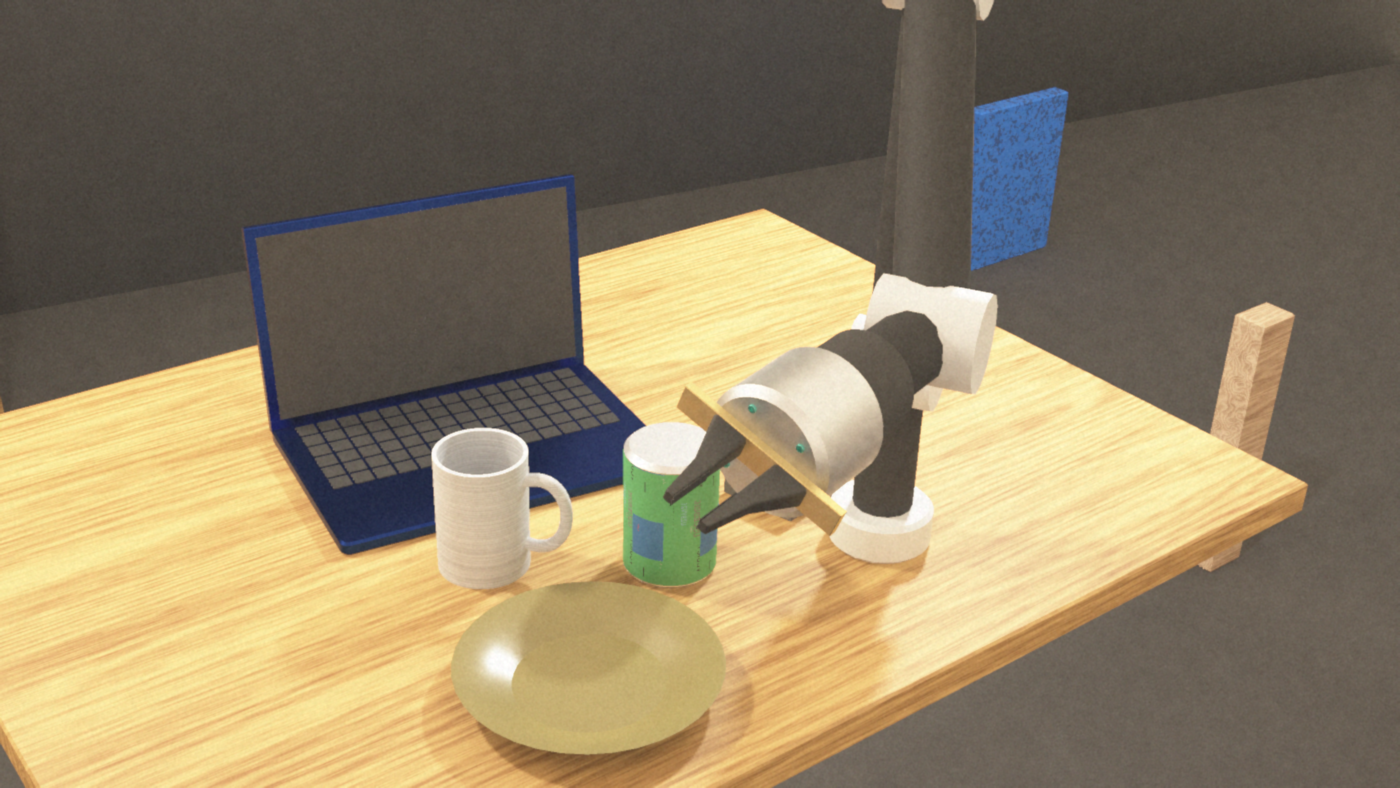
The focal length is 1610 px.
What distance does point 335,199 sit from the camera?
3714 millimetres

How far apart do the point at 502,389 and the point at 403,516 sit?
0.222 metres

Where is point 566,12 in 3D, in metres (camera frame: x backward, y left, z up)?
(-3.798, 0.314, 0.898)

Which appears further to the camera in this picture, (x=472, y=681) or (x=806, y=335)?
(x=806, y=335)

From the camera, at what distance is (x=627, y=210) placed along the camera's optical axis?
13.345 ft

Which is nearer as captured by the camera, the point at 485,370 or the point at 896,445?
the point at 896,445

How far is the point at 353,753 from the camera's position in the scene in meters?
1.072

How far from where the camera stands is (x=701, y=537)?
48.39 inches

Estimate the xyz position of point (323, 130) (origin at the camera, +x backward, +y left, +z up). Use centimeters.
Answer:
(-362.7, 84.6, 59.2)

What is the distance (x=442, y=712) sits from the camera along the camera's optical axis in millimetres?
1111

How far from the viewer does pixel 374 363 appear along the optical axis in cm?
143.9

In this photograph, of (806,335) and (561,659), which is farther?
(806,335)

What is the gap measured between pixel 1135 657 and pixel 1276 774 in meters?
0.297

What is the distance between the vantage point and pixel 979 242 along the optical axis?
377.6 cm

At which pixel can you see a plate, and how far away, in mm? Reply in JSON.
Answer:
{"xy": [588, 667], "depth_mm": 1152}

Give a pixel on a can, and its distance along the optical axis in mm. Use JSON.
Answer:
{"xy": [657, 525], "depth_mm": 1215}

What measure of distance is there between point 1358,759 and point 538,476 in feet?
5.317

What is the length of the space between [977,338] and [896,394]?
3.02 inches

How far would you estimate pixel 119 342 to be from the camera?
3.354 metres
